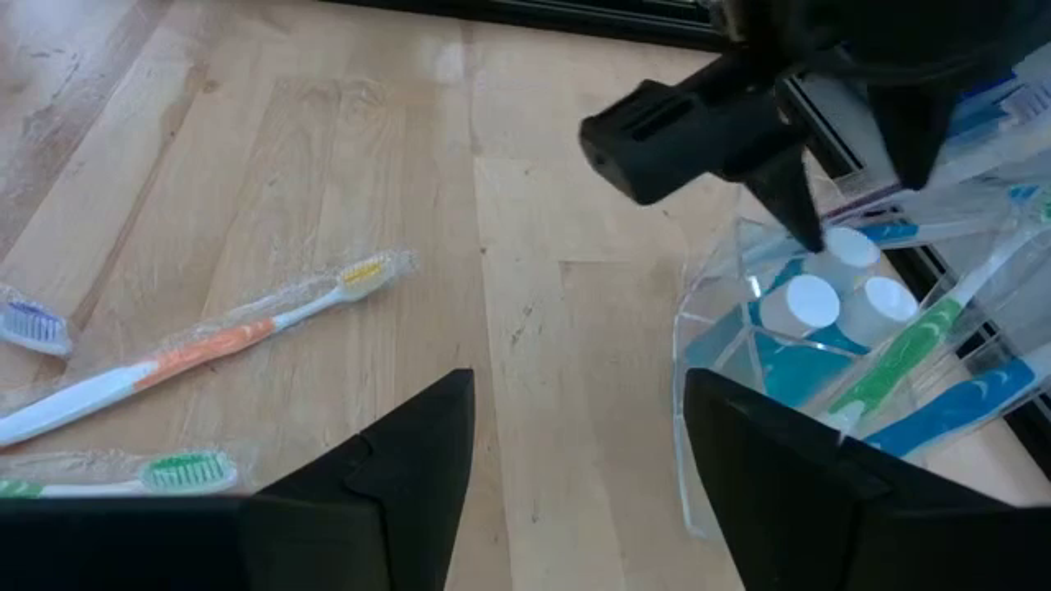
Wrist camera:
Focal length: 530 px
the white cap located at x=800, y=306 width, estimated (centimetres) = 2
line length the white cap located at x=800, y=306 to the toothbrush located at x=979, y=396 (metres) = 0.06
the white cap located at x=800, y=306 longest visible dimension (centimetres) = 3
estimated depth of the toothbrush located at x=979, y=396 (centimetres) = 16
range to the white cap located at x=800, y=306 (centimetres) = 21
